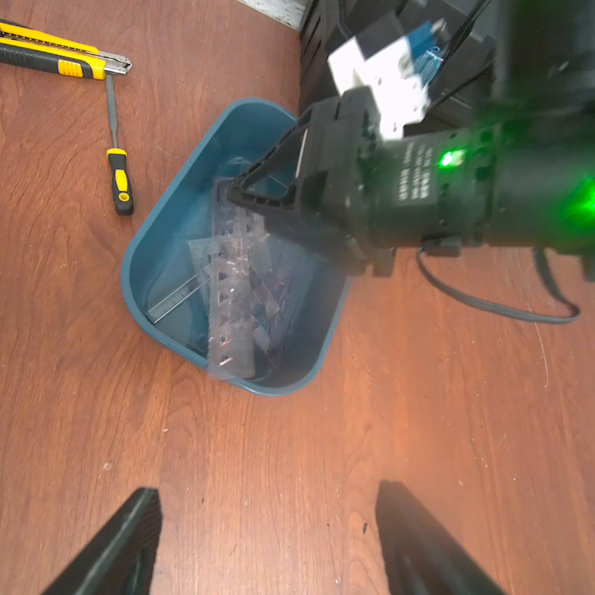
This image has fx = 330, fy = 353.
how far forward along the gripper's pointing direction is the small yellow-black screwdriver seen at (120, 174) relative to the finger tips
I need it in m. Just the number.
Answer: 0.255
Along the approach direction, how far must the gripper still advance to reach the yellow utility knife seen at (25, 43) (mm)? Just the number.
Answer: 305
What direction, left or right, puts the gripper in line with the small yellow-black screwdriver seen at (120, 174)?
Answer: left
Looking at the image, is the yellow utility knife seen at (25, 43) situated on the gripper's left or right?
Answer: left
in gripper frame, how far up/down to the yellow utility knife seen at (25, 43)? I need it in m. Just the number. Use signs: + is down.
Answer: -0.148
